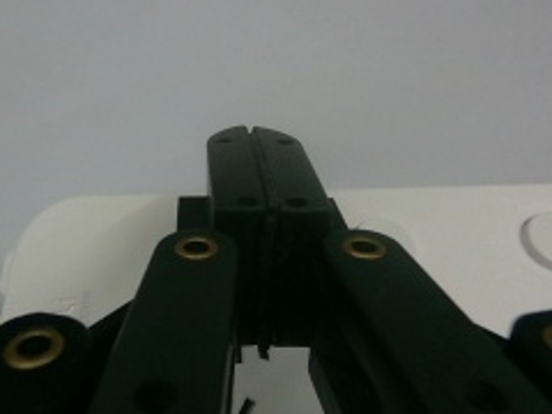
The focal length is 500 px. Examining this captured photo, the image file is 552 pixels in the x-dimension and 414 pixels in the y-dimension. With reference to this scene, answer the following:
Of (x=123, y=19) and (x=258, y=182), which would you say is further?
(x=123, y=19)

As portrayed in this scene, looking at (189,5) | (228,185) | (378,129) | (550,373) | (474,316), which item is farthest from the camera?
(189,5)

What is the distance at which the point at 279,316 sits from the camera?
3.37 inches

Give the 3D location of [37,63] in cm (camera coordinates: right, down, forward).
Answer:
(-9.4, -5.7, 18.5)

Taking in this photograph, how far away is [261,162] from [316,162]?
7.9 centimetres

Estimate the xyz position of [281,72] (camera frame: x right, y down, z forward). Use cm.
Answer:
(0.2, -5.2, 19.2)

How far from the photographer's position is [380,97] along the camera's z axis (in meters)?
0.19

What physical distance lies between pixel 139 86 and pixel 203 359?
14.9cm

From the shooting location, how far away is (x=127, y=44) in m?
0.19

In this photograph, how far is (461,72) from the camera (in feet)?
0.65

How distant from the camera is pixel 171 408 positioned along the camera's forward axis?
0.164 ft

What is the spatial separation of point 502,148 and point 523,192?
0.169 feet

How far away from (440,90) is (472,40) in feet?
0.11

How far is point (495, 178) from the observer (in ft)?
0.57

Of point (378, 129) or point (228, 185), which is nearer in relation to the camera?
point (228, 185)

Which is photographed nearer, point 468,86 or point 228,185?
point 228,185

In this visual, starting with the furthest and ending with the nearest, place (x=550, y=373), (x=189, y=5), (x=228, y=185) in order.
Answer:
(x=189, y=5) → (x=228, y=185) → (x=550, y=373)

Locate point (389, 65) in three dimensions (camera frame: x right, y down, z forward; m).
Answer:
(0.043, -0.055, 0.198)

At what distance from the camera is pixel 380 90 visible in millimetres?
191

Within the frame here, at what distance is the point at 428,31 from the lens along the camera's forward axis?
21.0cm

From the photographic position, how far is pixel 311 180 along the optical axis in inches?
3.53
